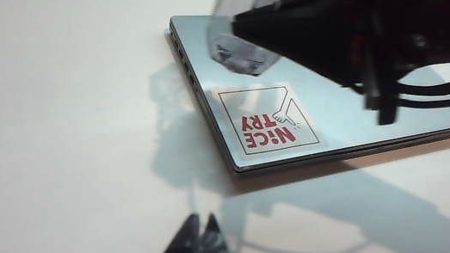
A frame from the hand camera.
Measured from the fingertips, the silver laptop at column 287, row 114 is 0.291 meters away.
The approach depth from the fingertips to the sticker is about 0.236 meters.
The arm's lateral step to align the jaws with the sticker is 0.034 meters to the right.
